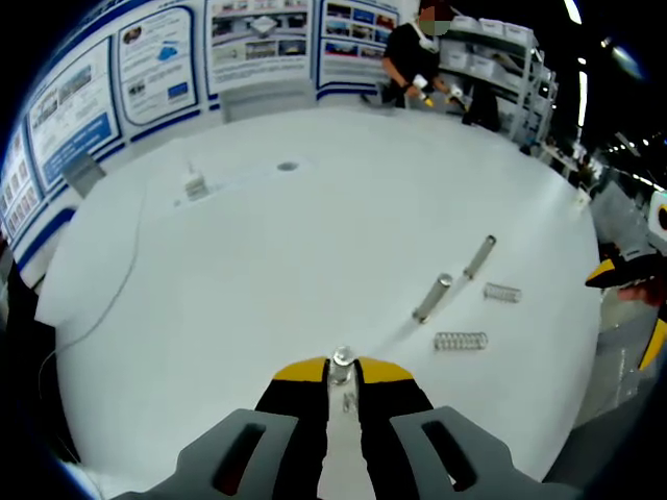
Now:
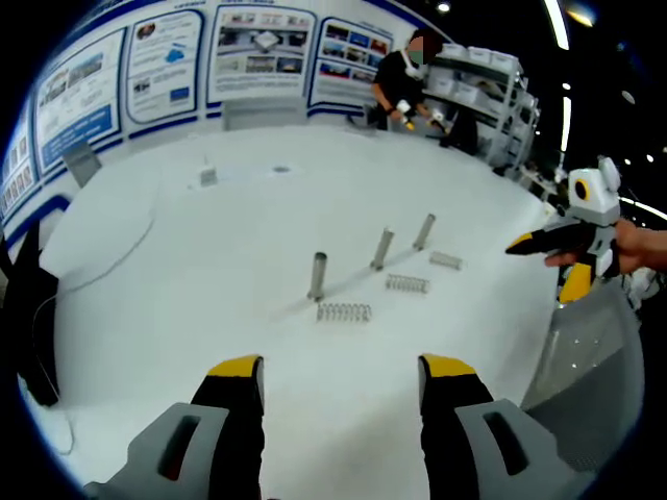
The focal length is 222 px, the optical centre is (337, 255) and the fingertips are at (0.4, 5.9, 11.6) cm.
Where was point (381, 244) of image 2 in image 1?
[432, 294]
